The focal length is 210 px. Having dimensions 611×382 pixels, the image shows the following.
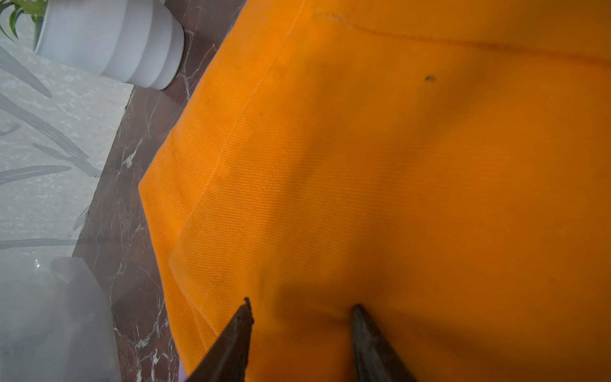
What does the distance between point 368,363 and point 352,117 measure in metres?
0.089

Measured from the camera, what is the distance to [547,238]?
0.213ft

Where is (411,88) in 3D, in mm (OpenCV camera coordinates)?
(46, -39, 87)

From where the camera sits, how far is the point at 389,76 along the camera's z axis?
0.092 metres

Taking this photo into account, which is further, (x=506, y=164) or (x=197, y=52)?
(x=197, y=52)

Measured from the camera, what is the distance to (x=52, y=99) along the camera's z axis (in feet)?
1.161

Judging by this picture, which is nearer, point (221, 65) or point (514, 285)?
point (514, 285)

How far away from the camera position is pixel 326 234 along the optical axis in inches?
3.87

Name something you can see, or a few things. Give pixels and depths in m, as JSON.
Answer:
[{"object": "orange trousers", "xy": [396, 166], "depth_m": 0.087}]

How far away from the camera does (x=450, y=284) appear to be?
3.02 inches

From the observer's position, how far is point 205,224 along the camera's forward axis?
12.9 cm

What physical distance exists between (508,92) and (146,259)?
362 mm

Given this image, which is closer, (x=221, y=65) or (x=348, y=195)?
(x=348, y=195)

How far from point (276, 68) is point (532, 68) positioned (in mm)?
108

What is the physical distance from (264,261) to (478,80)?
113mm

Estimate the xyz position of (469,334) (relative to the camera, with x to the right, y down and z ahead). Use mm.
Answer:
(59, 45, 73)

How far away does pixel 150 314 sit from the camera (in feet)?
0.860

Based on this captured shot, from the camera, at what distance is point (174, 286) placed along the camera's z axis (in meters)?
0.146
